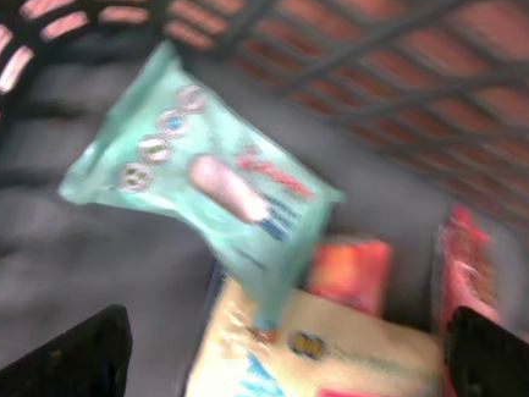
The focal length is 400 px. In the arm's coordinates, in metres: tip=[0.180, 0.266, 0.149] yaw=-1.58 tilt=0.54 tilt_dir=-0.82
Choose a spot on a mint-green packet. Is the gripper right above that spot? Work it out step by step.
Mint-green packet: pixel (198, 188)
Going straight down, the gripper lands at: (187, 228)
Offset right in the picture ≈ 0.002 m
Offset up in the picture ≈ 0.024 m
Picture right, in the arm's axes = (cos(yaw), sin(yaw)) = (cos(-1.58), sin(-1.58)) = (-0.009, -1.000)
Picture up, in the arm's axes = (-sin(yaw), cos(yaw)) = (1.000, -0.009)
Move = offset right * picture right + offset up * picture up = 0.002 * (-0.009, -1.000) + 0.024 * (1.000, -0.009) = (0.024, -0.002) m
Target = tip + move = (0.180, 0.266) + (0.024, -0.002) = (0.204, 0.264) m
Distance to move = sqrt(0.024^2 + (-0.002)^2) = 0.024 m
Lined up (within 0.02 m)? 0.024 >= 0.02, so no
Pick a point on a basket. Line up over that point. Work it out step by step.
Basket: pixel (441, 54)
Going straight down, the gripper lands at: (187, 228)
Offset right in the picture ≈ 0.071 m
Offset up in the picture ≈ 0.077 m
Picture right, in the arm's axes = (cos(yaw), sin(yaw)) = (cos(-1.58), sin(-1.58)) = (-0.009, -1.000)
Picture up, in the arm's axes = (-sin(yaw), cos(yaw)) = (1.000, -0.009)
Move = offset right * picture right + offset up * picture up = 0.071 * (-0.009, -1.000) + 0.077 * (1.000, -0.009) = (0.076, -0.072) m
Target = tip + move = (0.180, 0.266) + (0.076, -0.072) = (0.256, 0.194) m
Distance to move = sqrt(0.076^2 + (-0.072)^2) = 0.105 m
Lined up before the move (within 0.02 m)? 0.105 >= 0.02, so no
